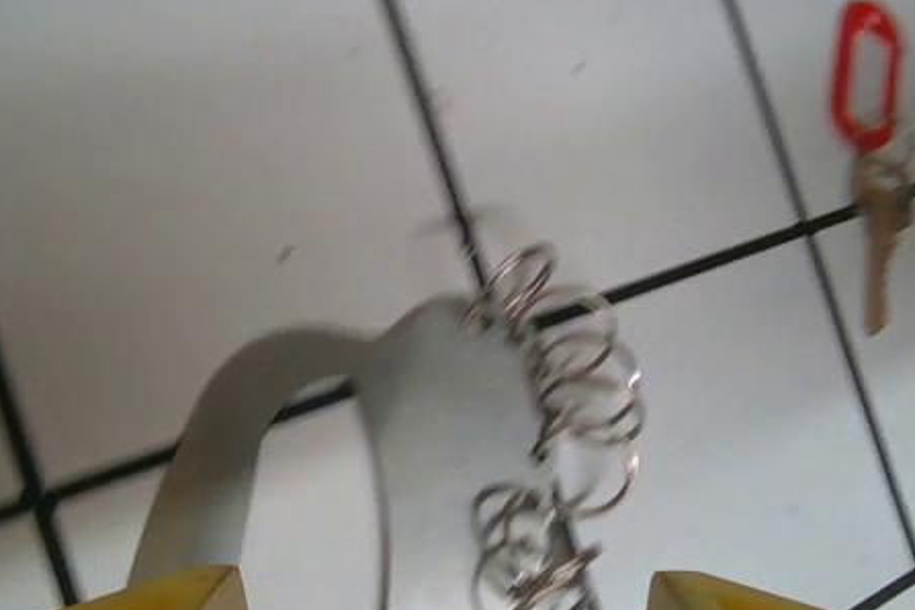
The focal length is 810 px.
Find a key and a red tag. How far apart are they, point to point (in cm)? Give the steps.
Key: pixel (881, 181), depth ≈ 23.5 cm
Red tag: pixel (868, 64), depth ≈ 24.0 cm
Gap in the image plane ≈ 3.6 cm
Depth gap = 24.0 - 23.5 = 0.5 cm
Distance = √(gap in the image plane² + depth gap²) = √(3.6² + 0.5²) = 3.6 cm
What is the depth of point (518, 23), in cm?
19.8
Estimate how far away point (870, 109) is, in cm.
23.7
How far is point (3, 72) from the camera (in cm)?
15.4
